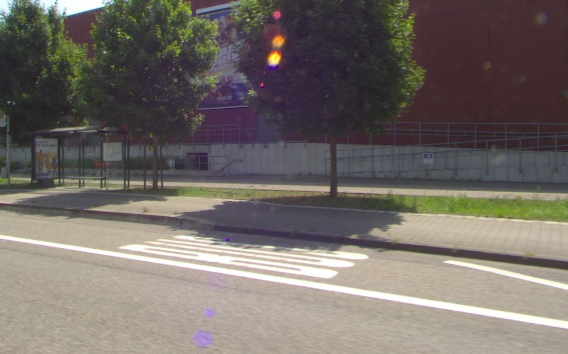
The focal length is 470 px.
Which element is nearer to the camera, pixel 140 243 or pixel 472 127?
pixel 140 243

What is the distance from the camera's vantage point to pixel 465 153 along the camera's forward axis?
22.1m

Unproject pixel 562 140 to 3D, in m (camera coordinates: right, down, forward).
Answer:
(12.08, -1.55, 21.85)

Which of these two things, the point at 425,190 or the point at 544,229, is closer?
the point at 544,229

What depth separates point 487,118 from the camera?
75.9 ft

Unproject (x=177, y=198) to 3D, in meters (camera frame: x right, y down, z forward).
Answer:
(-3.42, 0.65, 14.93)

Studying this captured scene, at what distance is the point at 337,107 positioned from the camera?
1257 centimetres

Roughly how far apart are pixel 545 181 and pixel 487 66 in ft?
20.9

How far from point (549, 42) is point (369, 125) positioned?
1304 centimetres

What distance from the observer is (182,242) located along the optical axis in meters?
8.88

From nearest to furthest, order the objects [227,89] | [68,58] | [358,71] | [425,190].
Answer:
[358,71], [425,190], [68,58], [227,89]

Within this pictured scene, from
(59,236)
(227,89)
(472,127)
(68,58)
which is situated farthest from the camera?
(227,89)

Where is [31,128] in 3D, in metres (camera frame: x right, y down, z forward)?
(-11.35, -2.07, 20.20)

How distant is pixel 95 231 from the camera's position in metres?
9.92

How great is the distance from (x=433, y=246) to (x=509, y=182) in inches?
516

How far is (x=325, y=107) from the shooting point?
12.4 meters

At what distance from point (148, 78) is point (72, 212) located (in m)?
5.73

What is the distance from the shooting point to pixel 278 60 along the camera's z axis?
1299cm

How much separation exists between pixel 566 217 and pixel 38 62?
19.9 m

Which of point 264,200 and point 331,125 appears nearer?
point 331,125

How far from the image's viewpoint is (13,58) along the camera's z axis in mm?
19700

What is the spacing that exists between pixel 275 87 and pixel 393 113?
3305 millimetres

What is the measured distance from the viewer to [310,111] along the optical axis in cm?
1286
